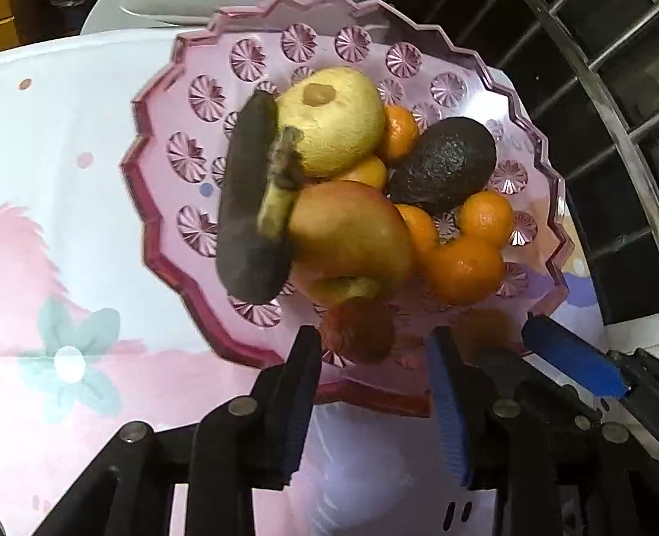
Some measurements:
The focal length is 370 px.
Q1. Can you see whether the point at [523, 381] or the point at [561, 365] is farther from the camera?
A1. The point at [561, 365] is further.

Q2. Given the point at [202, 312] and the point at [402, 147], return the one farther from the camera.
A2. It's the point at [402, 147].

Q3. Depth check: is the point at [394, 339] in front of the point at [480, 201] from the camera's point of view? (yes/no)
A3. yes

